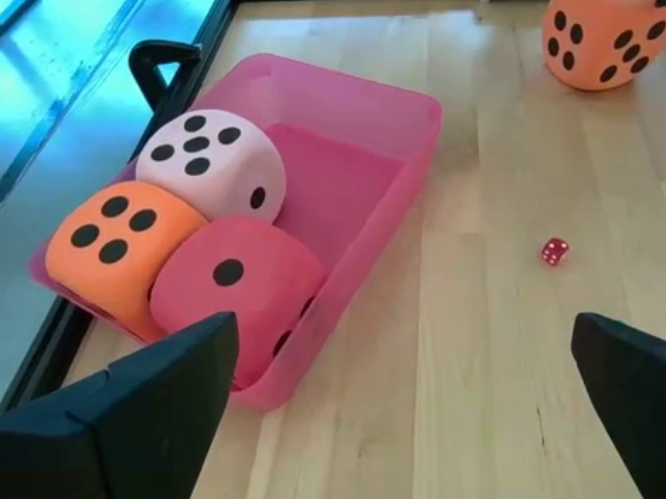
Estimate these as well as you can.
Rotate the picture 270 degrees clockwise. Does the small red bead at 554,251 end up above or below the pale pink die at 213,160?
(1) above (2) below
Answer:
1
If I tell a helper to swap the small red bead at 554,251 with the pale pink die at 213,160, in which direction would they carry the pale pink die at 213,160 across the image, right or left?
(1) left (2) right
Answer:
2
